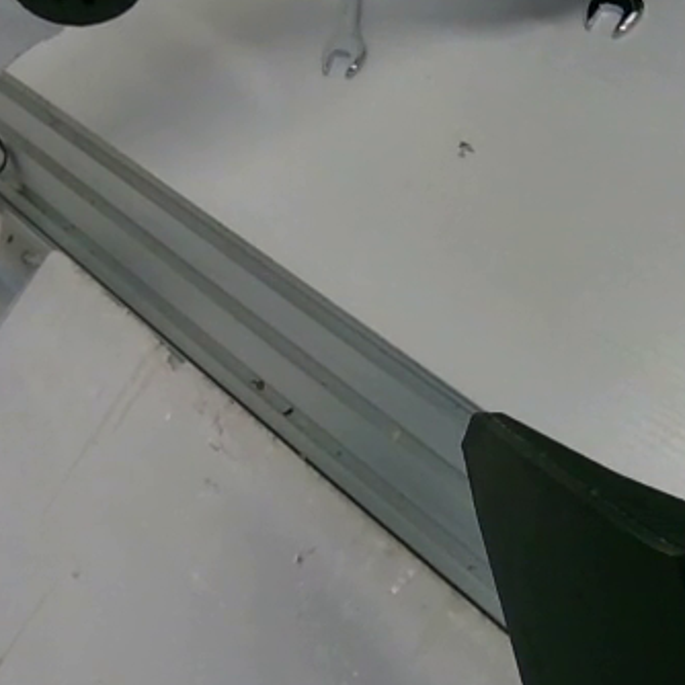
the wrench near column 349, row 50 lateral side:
Right
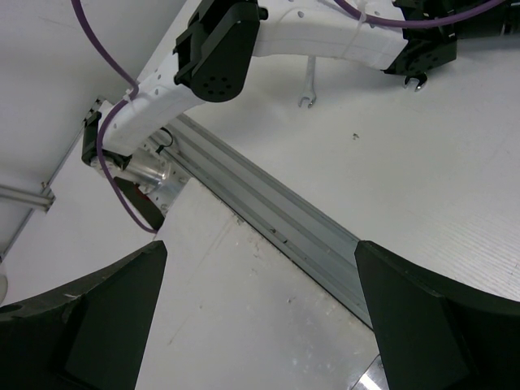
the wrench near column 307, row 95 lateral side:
Right
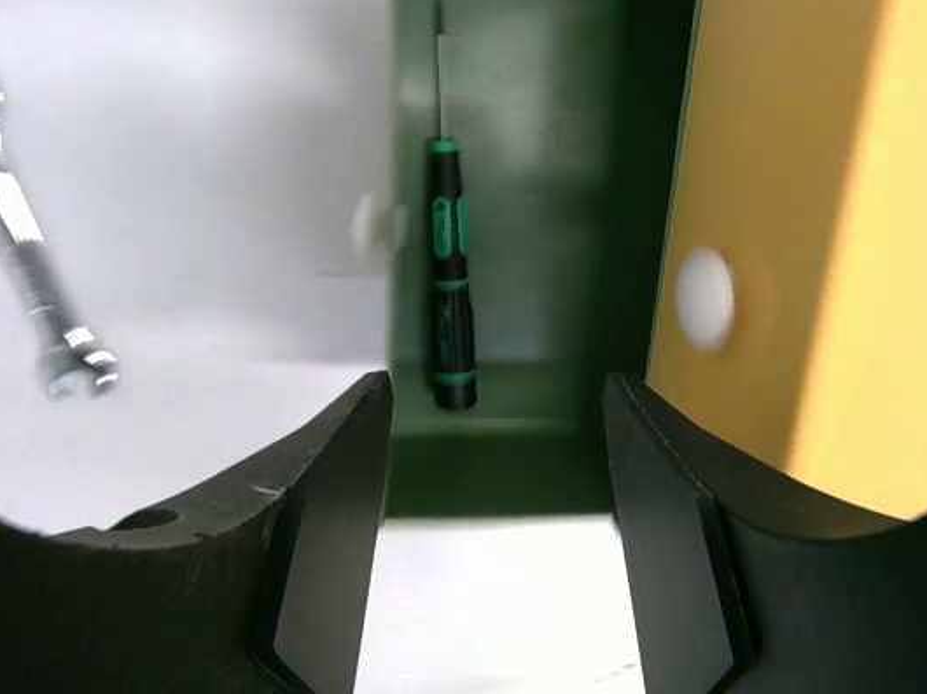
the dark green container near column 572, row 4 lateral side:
Right
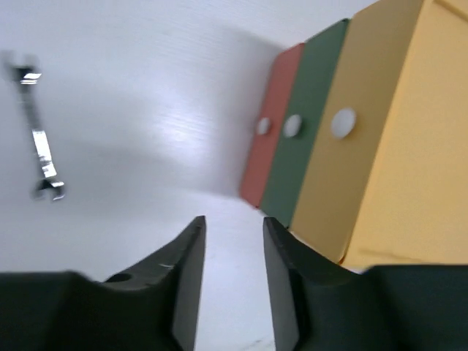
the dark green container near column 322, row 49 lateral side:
Right
